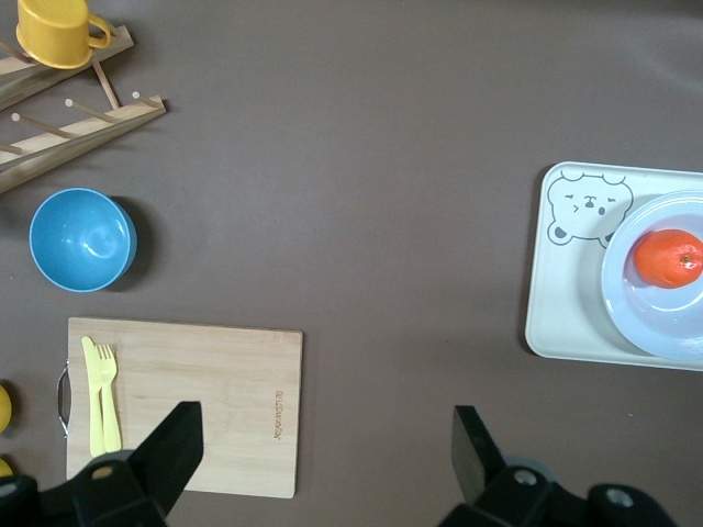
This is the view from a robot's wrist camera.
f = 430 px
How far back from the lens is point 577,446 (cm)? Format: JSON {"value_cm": 59.3}
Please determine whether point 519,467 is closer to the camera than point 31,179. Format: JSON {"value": true}
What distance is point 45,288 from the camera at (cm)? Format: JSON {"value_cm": 60.4}
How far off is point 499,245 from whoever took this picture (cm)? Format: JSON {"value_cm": 58.4}
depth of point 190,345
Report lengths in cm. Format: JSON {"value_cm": 58.9}
